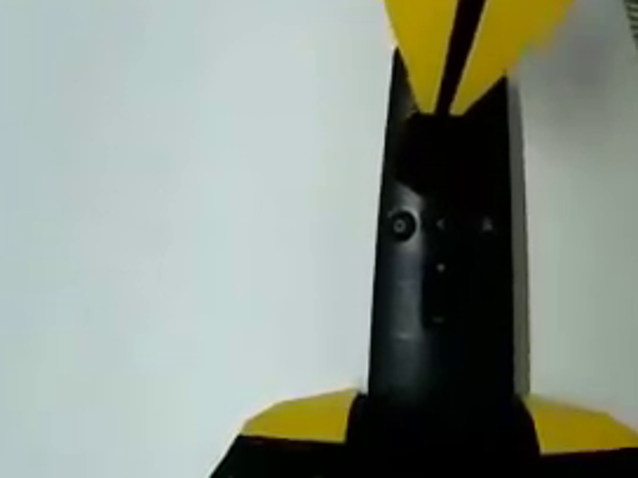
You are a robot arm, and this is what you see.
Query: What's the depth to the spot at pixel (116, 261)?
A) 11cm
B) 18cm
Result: B)
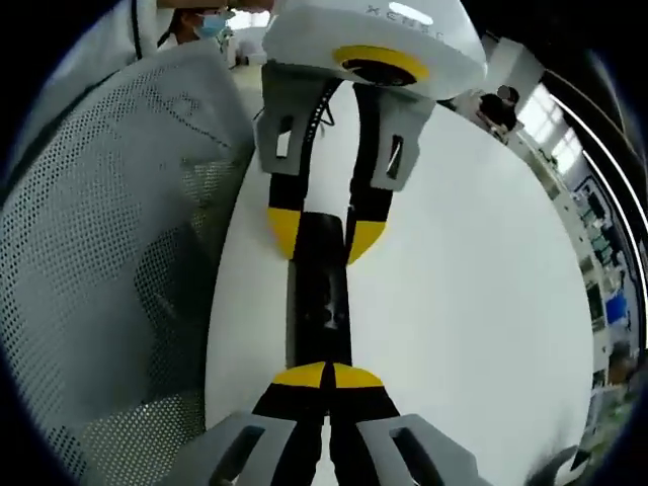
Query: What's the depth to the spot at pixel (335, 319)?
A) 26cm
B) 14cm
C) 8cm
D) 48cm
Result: B)
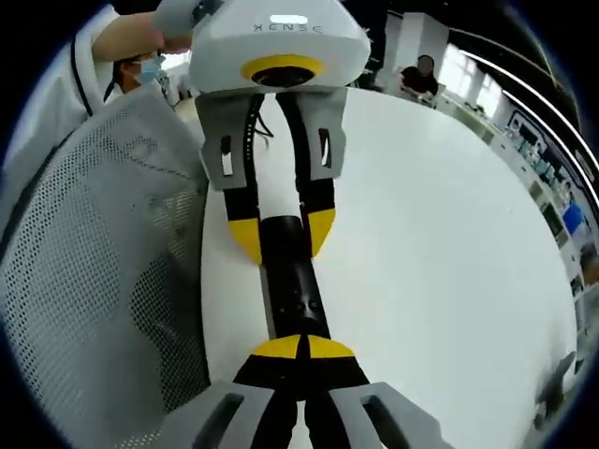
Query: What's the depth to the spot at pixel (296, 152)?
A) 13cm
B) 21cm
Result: A)
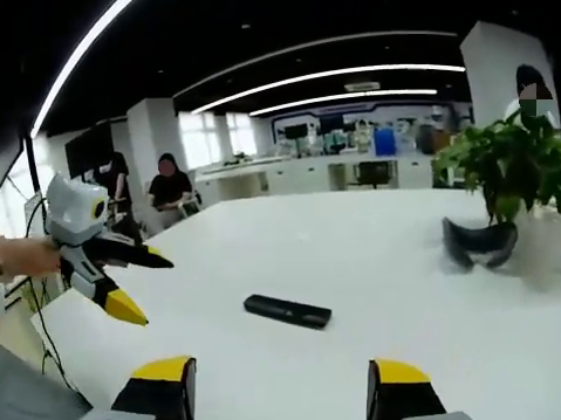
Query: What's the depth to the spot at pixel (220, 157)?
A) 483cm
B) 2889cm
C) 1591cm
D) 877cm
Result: A)
